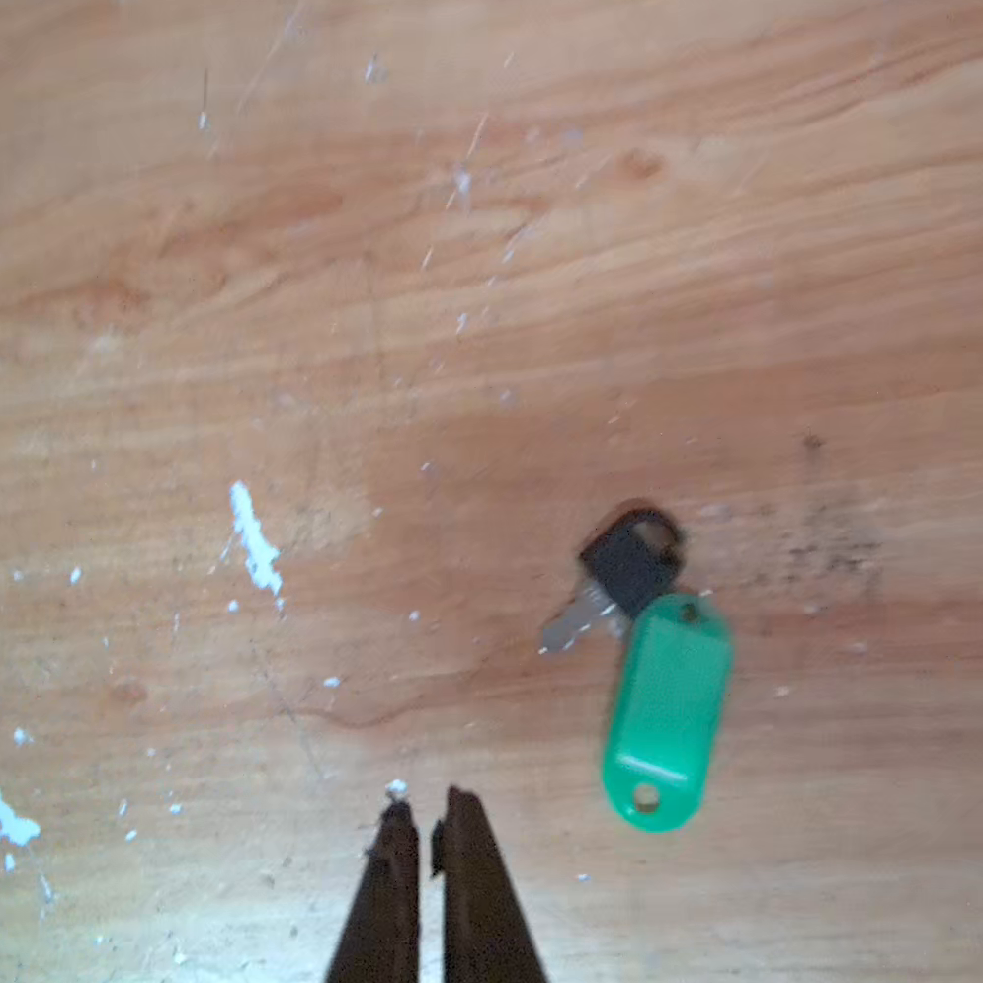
What's the depth to the green-tagged key?
a) 0.27 m b) 0.14 m
b)
Any idea how wide the green-tagged key is? Roughly is fine.
0.02 m
